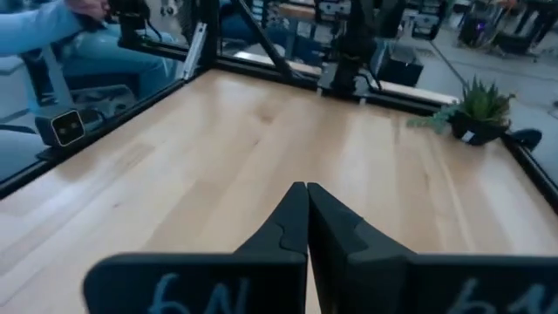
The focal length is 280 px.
Identify whichever of pixel (x=327, y=122) and pixel (x=439, y=226) lies farther from the camera. -> pixel (x=327, y=122)
Identify whichever of pixel (x=537, y=70) and pixel (x=289, y=23) lies farther from the camera. -> pixel (x=537, y=70)
Identify whichever of pixel (x=16, y=276) and pixel (x=386, y=62) lies farther from the camera. -> pixel (x=386, y=62)
Depth reading at pixel (x=240, y=217)? I need it in cm. -> approximately 34.9 cm
